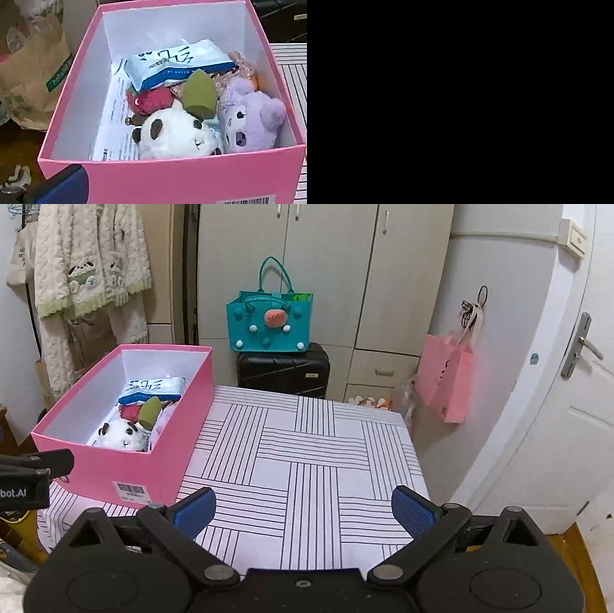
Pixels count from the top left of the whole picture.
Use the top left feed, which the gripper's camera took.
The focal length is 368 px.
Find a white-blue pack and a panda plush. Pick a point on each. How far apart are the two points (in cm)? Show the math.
White-blue pack: at (178, 64), depth ≈ 42.3 cm
Panda plush: at (174, 135), depth ≈ 33.9 cm
Offset in the image plane ≈ 7.0 cm
Depth offset = 42.3 - 33.9 = 8.4 cm
Distance = sqrt(offset in the image plane^2 + depth offset^2) = sqrt(7.0^2 + 8.4^2) = 10.9 cm
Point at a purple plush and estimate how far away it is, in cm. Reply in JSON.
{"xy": [250, 116], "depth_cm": 33.6}
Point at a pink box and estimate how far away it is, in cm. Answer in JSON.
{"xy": [175, 197], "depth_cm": 28.2}
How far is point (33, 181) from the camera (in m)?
1.195
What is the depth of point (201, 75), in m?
0.417
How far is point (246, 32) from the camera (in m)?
0.495
